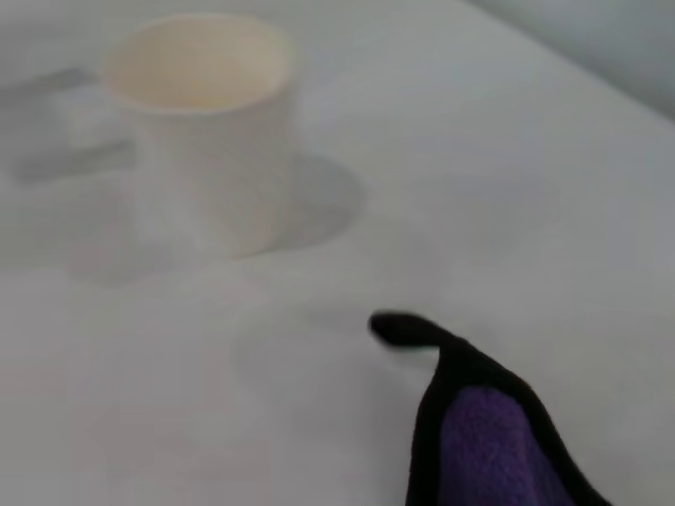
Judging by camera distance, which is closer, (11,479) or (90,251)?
(11,479)

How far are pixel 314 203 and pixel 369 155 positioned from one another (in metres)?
0.044

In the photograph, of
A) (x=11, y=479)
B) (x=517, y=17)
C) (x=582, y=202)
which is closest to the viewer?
(x=11, y=479)

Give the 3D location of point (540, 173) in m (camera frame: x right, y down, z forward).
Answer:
(0.092, -0.038, 0.302)

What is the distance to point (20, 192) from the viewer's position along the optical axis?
0.920ft

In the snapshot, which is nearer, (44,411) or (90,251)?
(44,411)

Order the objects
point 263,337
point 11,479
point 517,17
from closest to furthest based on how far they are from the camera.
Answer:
point 11,479
point 263,337
point 517,17

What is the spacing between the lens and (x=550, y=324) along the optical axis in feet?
0.790

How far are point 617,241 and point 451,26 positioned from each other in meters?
0.191

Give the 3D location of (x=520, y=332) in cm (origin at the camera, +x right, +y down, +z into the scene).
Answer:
(6.5, 2.9, 23.8)

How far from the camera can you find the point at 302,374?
0.730 feet

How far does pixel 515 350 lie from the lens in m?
0.232

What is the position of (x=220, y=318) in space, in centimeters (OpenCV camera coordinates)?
(-4.6, 2.4, 23.8)

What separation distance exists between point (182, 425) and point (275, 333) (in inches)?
1.80

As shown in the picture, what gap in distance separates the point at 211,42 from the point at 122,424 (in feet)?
0.460

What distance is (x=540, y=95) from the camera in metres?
0.349

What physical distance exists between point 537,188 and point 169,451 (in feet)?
0.638

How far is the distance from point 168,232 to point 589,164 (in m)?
0.198

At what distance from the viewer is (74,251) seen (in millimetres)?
258

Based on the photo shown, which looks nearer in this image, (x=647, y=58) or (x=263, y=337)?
(x=263, y=337)

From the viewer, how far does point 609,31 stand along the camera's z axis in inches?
13.75

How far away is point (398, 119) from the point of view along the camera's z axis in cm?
32.8

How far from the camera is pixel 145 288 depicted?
0.807ft
